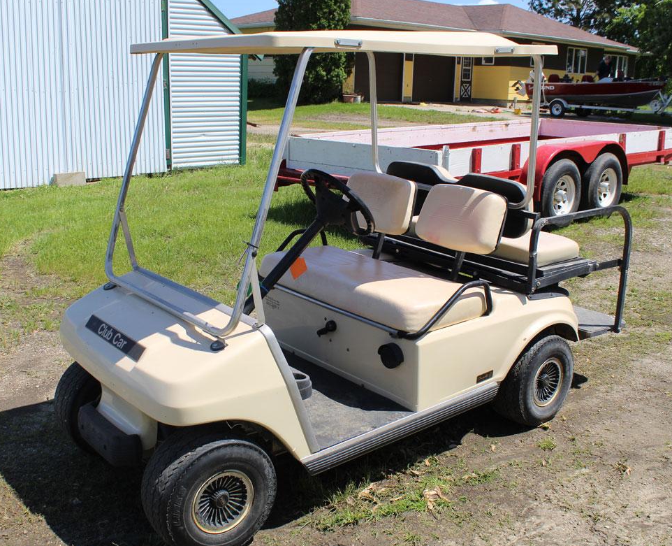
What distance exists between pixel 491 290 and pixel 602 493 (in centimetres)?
121

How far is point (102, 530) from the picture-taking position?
3367mm

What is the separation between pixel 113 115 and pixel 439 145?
5.04 m

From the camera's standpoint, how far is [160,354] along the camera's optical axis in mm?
3138

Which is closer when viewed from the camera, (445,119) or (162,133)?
(162,133)

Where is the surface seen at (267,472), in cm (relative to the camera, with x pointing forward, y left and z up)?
(323, 29, -85)

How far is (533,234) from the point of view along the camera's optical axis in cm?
415

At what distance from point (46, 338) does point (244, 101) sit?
336 inches

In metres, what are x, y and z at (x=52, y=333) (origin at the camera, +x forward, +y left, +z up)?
(5.57, 2.09, -0.45)

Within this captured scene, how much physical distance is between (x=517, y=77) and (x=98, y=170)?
24052 millimetres

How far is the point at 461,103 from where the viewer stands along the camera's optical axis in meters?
31.4

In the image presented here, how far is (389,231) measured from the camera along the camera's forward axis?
4415 mm

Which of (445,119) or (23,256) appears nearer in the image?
(23,256)

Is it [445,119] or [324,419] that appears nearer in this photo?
[324,419]

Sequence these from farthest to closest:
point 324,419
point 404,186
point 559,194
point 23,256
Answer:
point 559,194 > point 23,256 > point 404,186 > point 324,419

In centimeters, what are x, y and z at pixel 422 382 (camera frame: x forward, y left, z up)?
(370, -42, -54)

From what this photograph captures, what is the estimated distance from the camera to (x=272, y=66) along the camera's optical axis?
100ft

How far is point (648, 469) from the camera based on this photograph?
394cm

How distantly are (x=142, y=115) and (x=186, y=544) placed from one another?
2.05 meters

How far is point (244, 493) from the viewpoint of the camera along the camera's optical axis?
3.22 meters

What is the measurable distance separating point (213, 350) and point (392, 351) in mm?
978

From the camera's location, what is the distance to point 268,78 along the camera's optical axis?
30483 millimetres

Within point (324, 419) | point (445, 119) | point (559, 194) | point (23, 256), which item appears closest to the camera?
point (324, 419)
